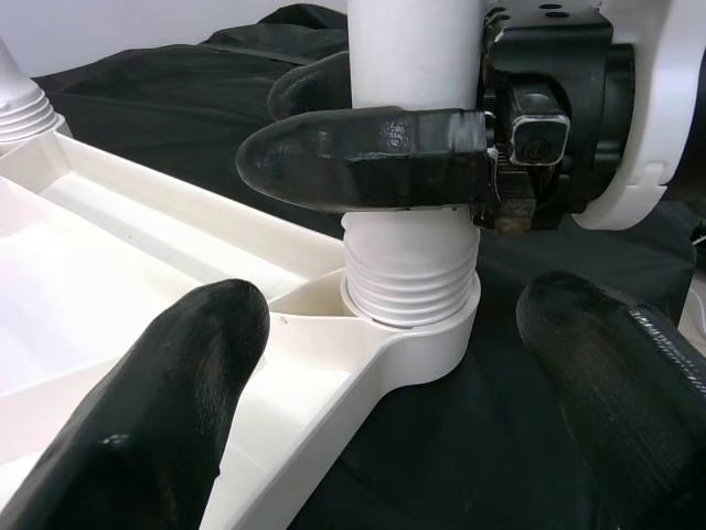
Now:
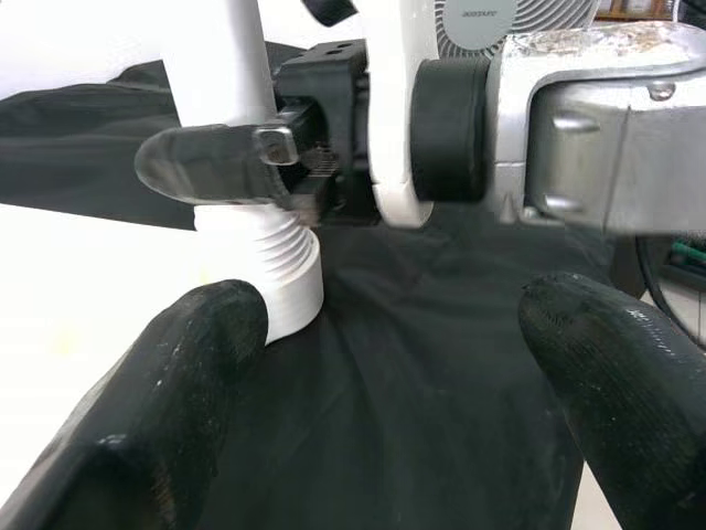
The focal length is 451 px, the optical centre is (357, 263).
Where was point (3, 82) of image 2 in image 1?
[110, 41]
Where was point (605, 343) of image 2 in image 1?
on the gripper
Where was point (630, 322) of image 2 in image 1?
on the gripper
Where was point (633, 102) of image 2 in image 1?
out of view
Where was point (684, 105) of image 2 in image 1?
out of view
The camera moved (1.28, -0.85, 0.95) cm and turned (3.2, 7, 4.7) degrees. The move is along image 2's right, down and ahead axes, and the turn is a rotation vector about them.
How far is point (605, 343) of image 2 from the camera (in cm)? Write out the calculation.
In image 1: it moves with the camera, so can't triangulate
Estimated depth: about 7.1 cm
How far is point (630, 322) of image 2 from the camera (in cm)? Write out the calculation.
In image 1: it moves with the camera, so can't triangulate
Estimated depth: about 6.9 cm
